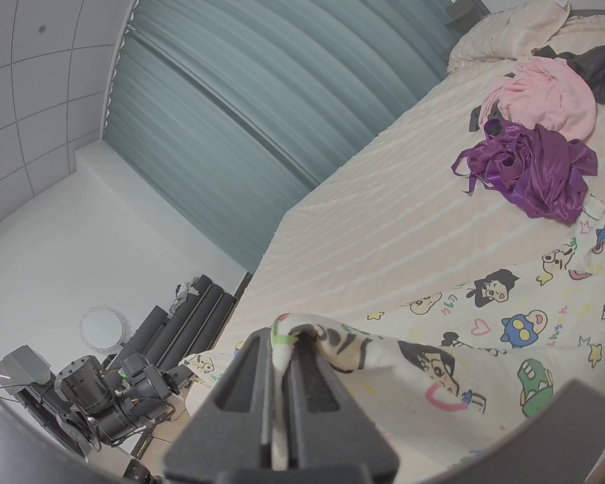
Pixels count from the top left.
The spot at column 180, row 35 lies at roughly 1097 mm from the camera.
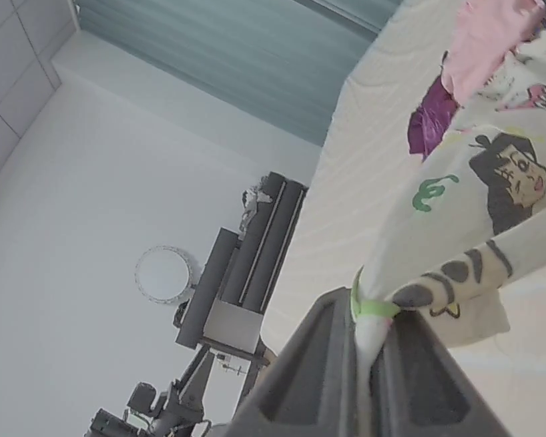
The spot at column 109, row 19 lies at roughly 2714 mm from the camera.
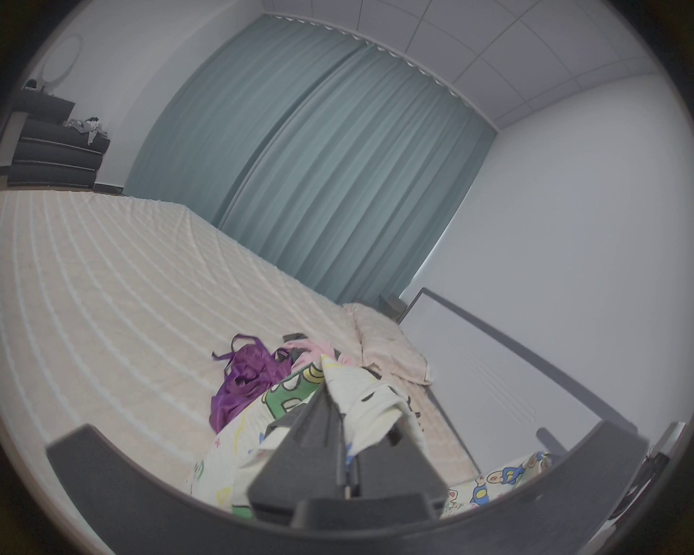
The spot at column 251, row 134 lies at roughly 1293 mm from the camera.
